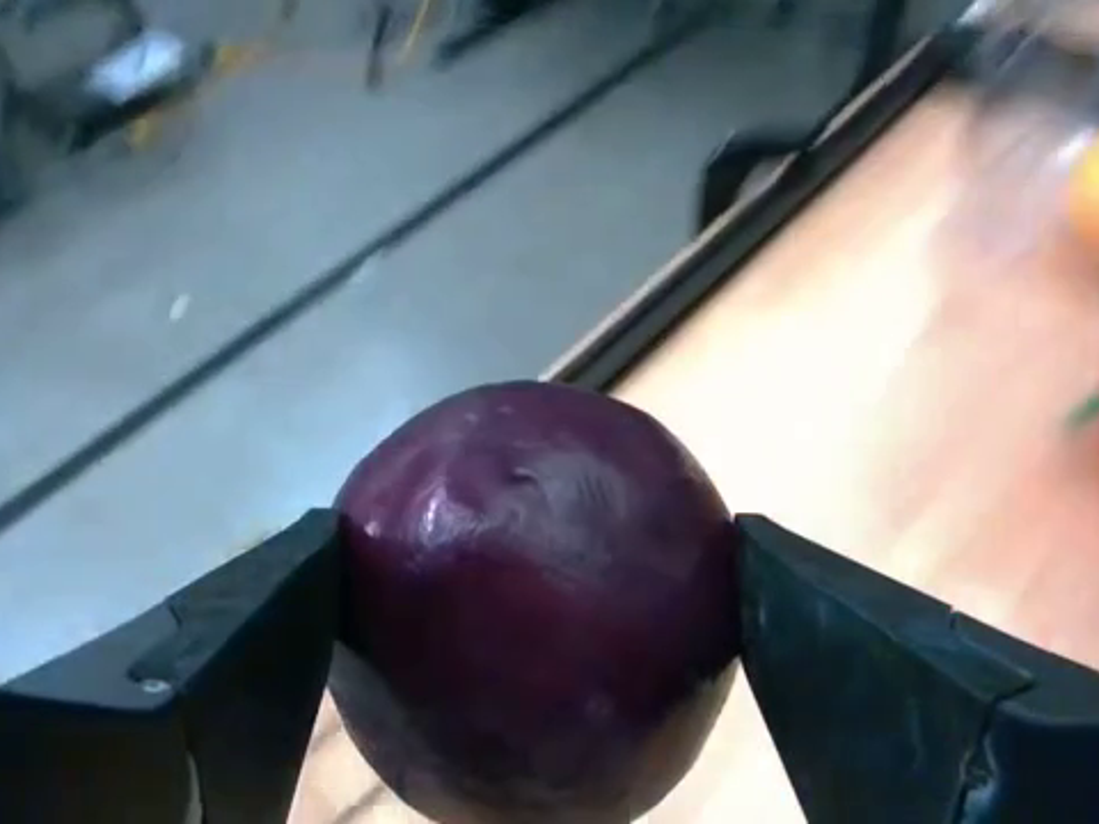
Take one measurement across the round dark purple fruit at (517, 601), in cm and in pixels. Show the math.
True span ≈ 5.2 cm
Edges: (342, 601), (736, 601)
Apparent span = 736 - 342 = 394 px
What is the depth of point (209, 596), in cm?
7.8
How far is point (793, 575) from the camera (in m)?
0.083
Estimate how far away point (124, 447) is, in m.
1.670
